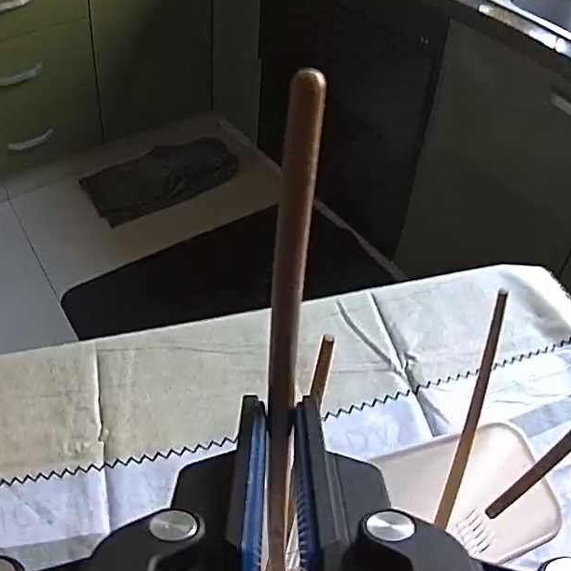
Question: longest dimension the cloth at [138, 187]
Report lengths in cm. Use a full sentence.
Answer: The overall length of the cloth at [138, 187] works out to 48 cm.

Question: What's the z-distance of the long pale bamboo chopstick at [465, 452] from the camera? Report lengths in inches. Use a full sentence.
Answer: The camera is separated from the long pale bamboo chopstick at [465, 452] by 9 in.

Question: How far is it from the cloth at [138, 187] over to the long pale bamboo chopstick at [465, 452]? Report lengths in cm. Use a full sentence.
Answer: A straight line from the cloth at [138, 187] to the long pale bamboo chopstick at [465, 452] would be 163 cm long.

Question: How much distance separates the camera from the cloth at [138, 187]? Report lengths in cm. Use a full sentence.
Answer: The camera is separated from the cloth at [138, 187] by 174 cm.

